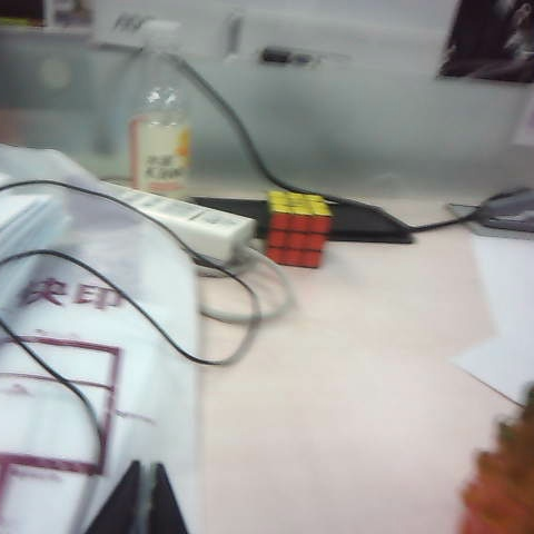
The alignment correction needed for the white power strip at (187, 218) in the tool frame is 0.003 m left and 0.112 m down.
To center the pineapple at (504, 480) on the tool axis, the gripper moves 0.135 m right and 0.098 m down.
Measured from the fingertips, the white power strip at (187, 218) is 0.395 m away.
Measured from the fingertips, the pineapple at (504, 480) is 0.183 m away.
